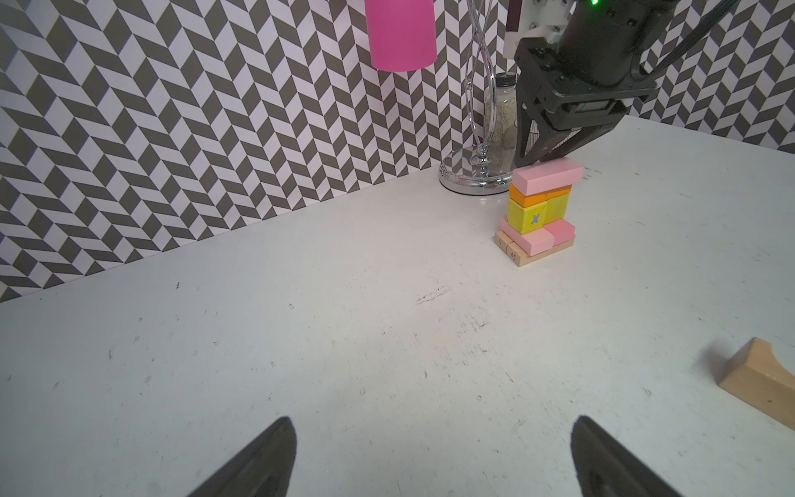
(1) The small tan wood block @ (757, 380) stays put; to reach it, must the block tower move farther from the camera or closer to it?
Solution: closer
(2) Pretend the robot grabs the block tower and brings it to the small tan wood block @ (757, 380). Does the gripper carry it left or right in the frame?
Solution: right
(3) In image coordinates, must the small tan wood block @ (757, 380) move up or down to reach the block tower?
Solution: up
